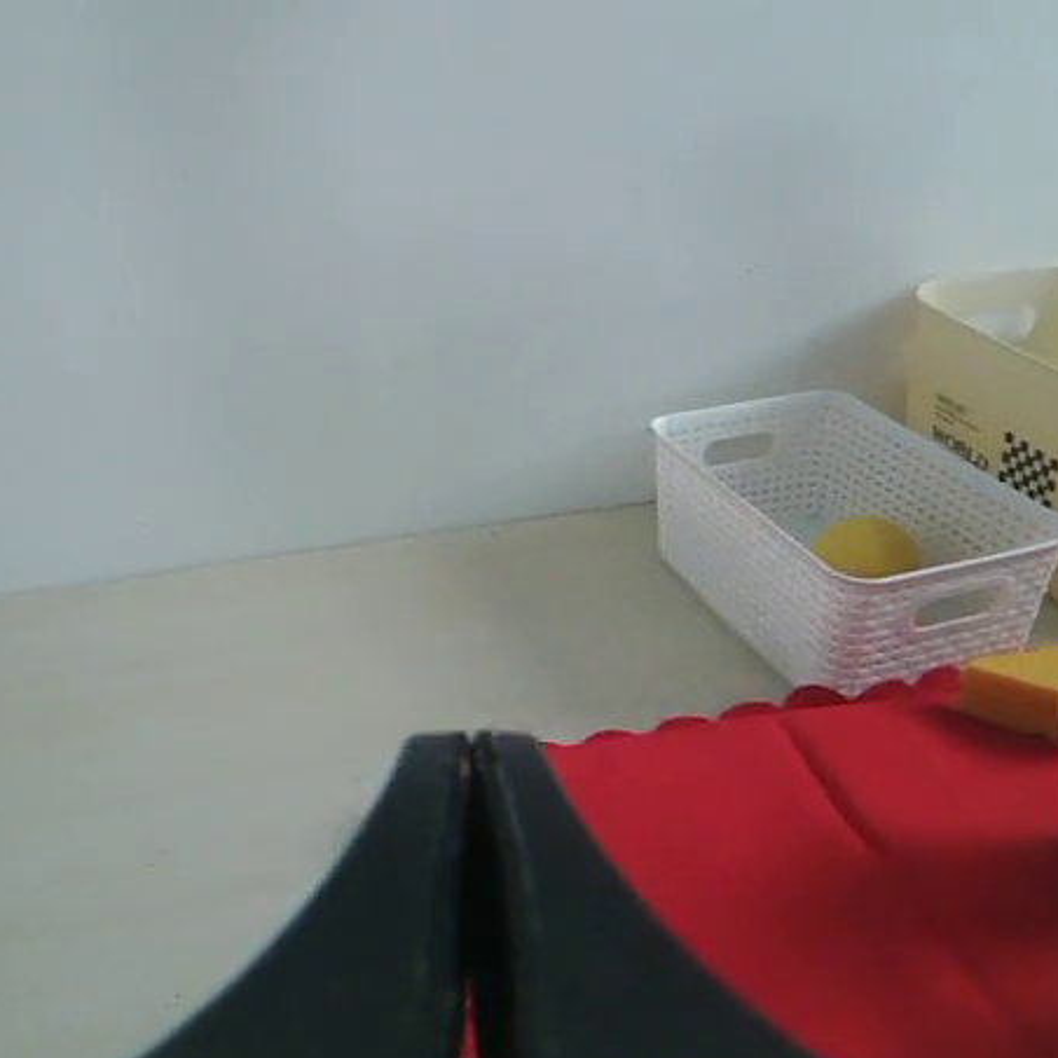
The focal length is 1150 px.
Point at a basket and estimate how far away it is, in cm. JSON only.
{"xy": [757, 478], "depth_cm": 76.8}
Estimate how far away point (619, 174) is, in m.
0.693
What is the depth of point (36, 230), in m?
0.623
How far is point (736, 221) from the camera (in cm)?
72.9
